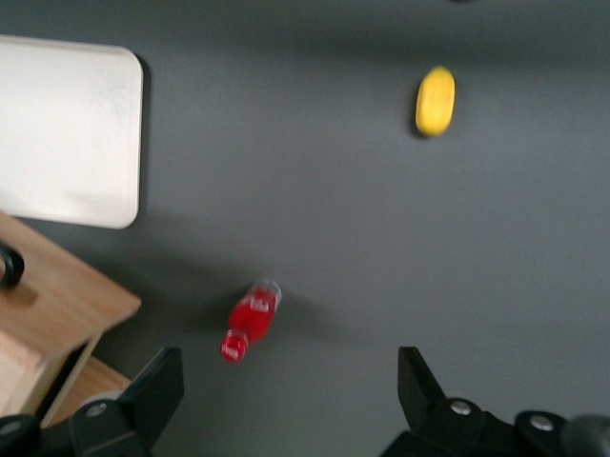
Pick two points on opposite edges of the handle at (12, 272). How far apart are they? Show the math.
True size ≈ 3.5 cm
Opposite edges: (12, 248), (12, 287)
Apparent size = 287 − 248 = 39 px
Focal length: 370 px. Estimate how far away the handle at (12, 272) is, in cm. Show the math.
Distance from the camera = focal length × true size ÷ apparent size = 370 × 3.5 ÷ 39 = 33.2 cm
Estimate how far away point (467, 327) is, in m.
0.583
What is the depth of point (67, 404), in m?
0.533
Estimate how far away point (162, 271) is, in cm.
59.9
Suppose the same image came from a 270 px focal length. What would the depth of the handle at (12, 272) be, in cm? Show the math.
Distance from the camera = focal length × true size ÷ apparent size = 270 × 3.5 ÷ 39 = 24.2 cm
